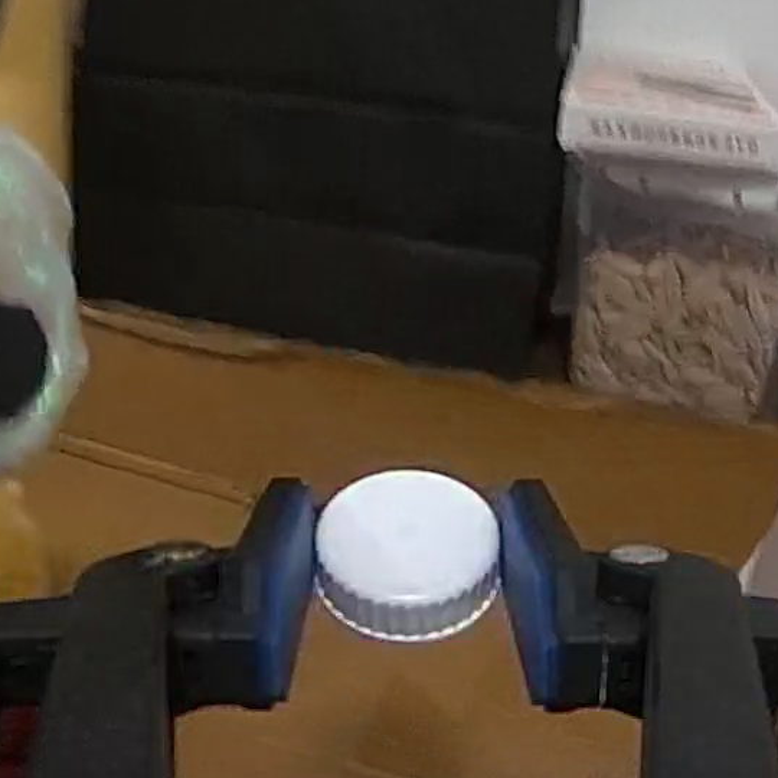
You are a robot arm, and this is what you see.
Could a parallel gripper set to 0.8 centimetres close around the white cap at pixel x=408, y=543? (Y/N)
N
